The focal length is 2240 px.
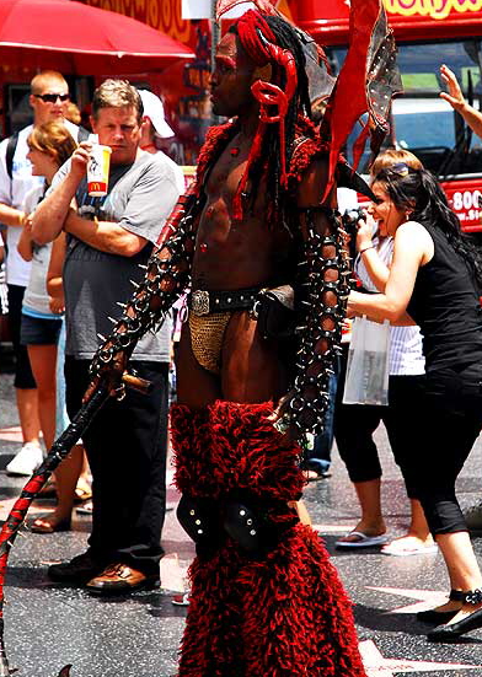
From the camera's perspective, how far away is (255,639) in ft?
20.5

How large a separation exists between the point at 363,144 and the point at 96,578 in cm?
346

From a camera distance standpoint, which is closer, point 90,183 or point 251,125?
point 251,125

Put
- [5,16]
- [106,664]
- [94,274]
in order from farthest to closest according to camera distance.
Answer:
[5,16]
[94,274]
[106,664]

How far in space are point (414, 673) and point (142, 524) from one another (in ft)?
6.51

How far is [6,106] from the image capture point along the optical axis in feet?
67.7

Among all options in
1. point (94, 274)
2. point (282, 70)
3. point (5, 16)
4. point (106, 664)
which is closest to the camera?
point (282, 70)

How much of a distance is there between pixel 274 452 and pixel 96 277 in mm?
3309

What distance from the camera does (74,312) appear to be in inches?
372

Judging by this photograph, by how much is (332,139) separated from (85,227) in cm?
318

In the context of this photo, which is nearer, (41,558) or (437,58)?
(41,558)

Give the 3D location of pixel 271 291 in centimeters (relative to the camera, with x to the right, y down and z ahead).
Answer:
(8, -13, 631)

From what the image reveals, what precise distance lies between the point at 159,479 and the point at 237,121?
313cm

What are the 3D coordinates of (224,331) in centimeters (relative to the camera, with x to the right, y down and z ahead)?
(-5, -2, 648)

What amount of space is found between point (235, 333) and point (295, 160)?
0.53 meters

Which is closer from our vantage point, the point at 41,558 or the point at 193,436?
the point at 193,436

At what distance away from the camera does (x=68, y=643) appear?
8.26 metres

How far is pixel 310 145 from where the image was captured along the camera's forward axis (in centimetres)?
633

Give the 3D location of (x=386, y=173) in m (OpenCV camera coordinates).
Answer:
(0.59, -0.67, 9.11)

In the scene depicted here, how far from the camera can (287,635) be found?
6.18 m

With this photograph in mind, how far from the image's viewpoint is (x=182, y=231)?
22.5ft

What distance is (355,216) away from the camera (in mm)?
6681

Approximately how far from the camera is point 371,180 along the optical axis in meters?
9.21
